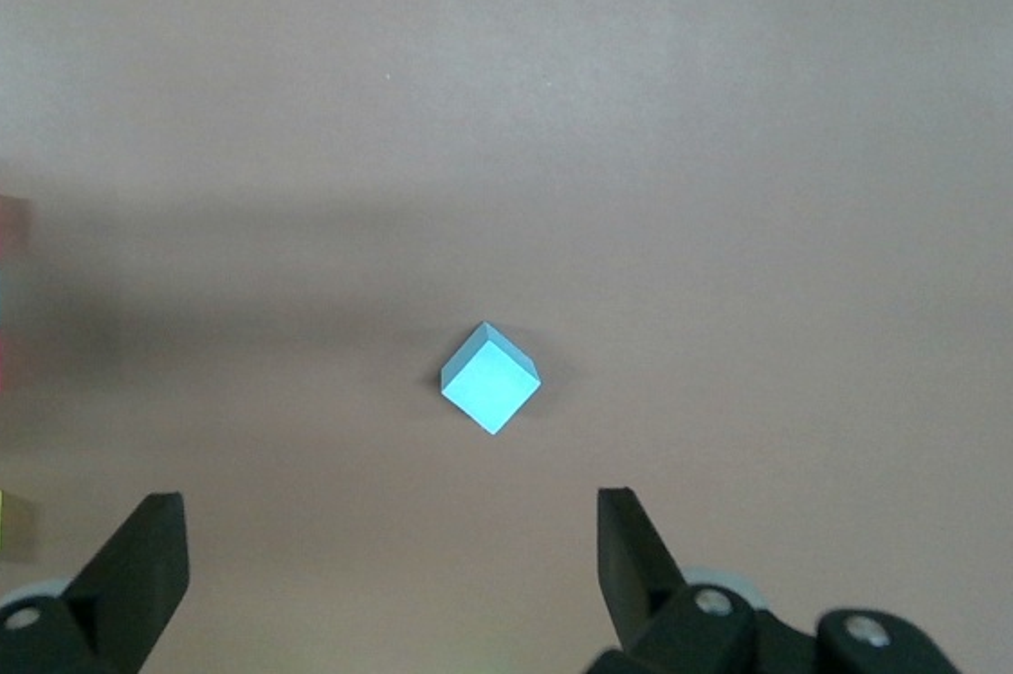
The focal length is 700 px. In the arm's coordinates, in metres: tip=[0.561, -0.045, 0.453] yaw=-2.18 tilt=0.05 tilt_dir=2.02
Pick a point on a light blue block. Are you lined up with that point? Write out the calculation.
Light blue block: pixel (491, 377)
Where the gripper would land: (435, 231)
Error right in the image ≈ 0.046 m
Error up in the image ≈ -0.114 m
Image right, in the arm's axes = (cos(yaw), sin(yaw)) = (cos(-2.18), sin(-2.18)) = (-0.572, -0.820)
Image up, in the arm's axes = (-sin(yaw), cos(yaw)) = (0.820, -0.572)
Move = error right · image right + error up · image up = 0.046 · (-0.572, -0.820) + (-0.114) · (0.820, -0.572) = (-0.120, 0.027) m
Target = tip + move = (0.561, -0.045) + (-0.120, 0.027) = (0.441, -0.018) m
Distance to move = √((-0.120)² + 0.027²) = 0.123 m
Lined up (within 0.02 m)? 0.123 ≥ 0.02, so no
